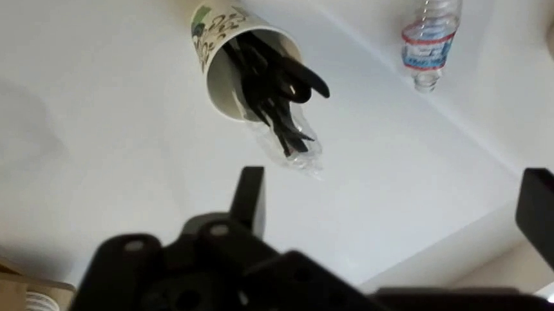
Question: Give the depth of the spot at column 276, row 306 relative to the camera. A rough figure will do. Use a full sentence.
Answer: From the lens, the spot at column 276, row 306 is about 9 centimeters away.

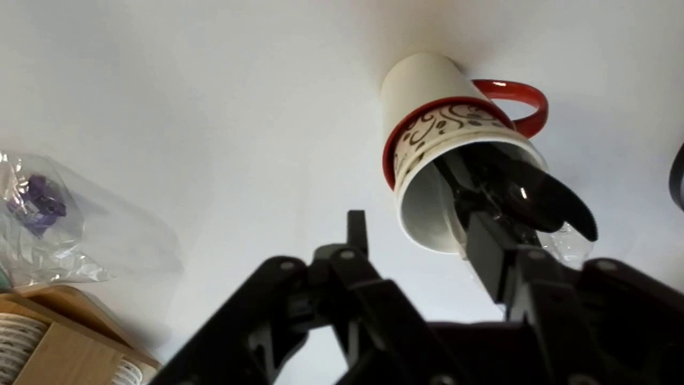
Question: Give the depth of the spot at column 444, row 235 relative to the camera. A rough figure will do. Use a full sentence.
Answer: From the lens, the spot at column 444, row 235 is about 26 centimeters away.

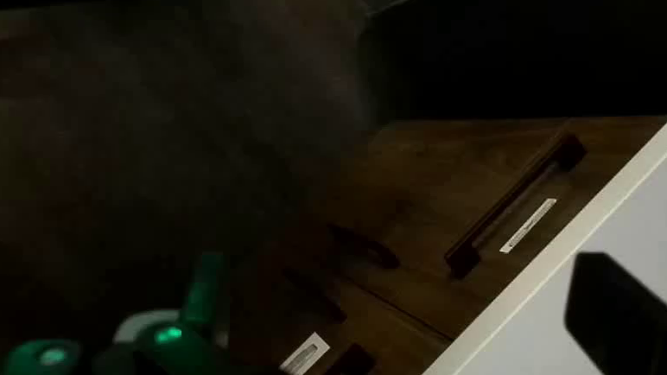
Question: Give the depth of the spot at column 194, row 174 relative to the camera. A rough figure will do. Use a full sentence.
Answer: From the lens, the spot at column 194, row 174 is about 140 centimeters away.

